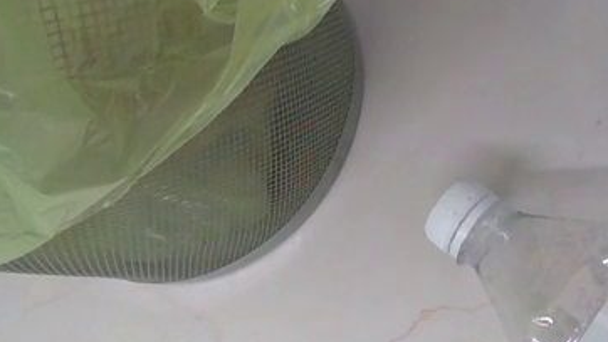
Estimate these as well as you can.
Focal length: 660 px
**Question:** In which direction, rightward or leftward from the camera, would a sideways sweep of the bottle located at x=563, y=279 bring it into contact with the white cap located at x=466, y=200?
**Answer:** leftward

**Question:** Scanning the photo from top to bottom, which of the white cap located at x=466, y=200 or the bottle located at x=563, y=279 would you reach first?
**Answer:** the white cap

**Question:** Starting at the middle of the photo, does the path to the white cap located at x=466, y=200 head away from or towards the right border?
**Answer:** towards

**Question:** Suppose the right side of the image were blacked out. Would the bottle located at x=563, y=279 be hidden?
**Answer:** yes

